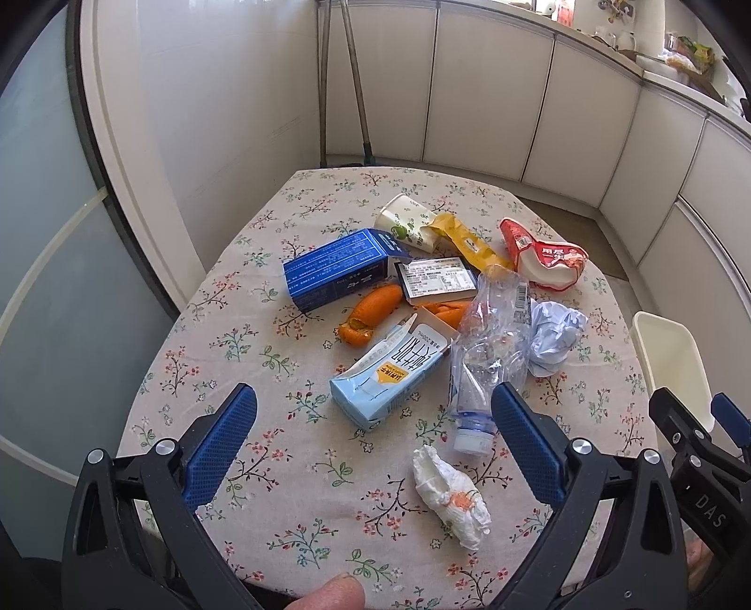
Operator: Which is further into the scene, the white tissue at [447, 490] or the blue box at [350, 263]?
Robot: The blue box.
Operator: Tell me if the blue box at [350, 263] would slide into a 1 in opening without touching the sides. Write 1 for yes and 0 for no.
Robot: 0
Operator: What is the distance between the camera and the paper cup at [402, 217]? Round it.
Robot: 38 cm.
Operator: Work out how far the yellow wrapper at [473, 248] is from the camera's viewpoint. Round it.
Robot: 38 cm.
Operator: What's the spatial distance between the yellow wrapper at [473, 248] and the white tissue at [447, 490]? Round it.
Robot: 30 cm.
